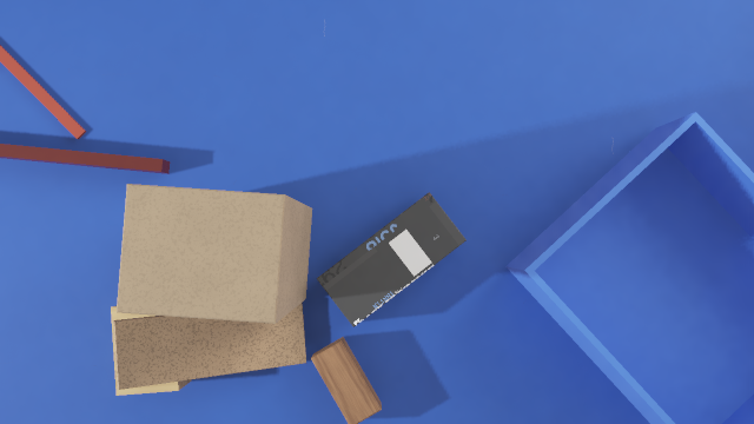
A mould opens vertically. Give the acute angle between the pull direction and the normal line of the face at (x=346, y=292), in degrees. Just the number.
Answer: 0
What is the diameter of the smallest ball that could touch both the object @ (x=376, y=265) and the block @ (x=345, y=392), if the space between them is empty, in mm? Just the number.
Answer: 15
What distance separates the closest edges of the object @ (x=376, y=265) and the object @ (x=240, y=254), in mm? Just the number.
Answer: 10
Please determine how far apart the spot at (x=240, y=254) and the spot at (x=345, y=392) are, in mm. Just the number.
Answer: 204
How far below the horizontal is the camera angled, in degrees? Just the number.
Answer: 88
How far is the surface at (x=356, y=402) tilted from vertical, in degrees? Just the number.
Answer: 90
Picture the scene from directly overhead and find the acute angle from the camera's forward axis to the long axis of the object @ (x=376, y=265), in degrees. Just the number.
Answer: 52
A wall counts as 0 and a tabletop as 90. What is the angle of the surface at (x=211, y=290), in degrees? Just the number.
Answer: 90
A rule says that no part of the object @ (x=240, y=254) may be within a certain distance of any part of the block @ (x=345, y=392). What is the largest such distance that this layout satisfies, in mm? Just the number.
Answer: 43
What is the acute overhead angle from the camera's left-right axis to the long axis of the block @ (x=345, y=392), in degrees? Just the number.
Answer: 60
